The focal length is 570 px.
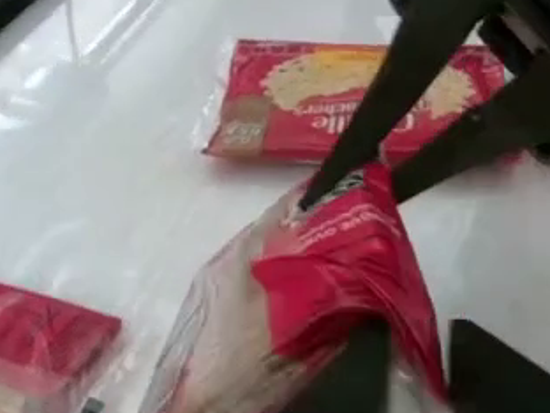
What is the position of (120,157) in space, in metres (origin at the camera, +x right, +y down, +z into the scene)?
(-0.079, -0.025, 0.320)

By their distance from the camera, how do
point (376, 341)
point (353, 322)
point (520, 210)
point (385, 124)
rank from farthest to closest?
1. point (520, 210)
2. point (385, 124)
3. point (353, 322)
4. point (376, 341)

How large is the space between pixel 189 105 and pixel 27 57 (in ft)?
0.395

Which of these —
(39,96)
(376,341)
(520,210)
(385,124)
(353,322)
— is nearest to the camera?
(376,341)

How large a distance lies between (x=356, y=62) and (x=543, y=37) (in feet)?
0.642

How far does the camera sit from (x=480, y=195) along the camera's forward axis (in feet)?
0.895

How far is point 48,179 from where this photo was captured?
0.315 metres

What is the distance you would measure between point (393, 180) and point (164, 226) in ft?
0.513

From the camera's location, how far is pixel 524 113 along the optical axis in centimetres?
14.0

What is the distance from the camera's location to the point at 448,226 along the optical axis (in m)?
0.262

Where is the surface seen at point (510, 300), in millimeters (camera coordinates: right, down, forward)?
(101, 40, 231)

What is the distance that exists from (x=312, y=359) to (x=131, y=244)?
0.180 metres

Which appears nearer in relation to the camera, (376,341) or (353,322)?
(376,341)

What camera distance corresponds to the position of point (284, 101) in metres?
0.315

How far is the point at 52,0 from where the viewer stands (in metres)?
0.436

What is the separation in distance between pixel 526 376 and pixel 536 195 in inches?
8.63

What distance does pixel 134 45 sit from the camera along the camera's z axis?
1.280 ft

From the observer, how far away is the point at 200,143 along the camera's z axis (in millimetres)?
321

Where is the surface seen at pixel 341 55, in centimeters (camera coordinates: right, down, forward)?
(3.9, -8.7, 33.9)

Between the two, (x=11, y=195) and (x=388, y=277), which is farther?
(x=11, y=195)

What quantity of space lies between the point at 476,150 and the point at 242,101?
19.1cm

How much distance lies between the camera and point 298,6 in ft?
1.328

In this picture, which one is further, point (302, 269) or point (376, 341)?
point (302, 269)
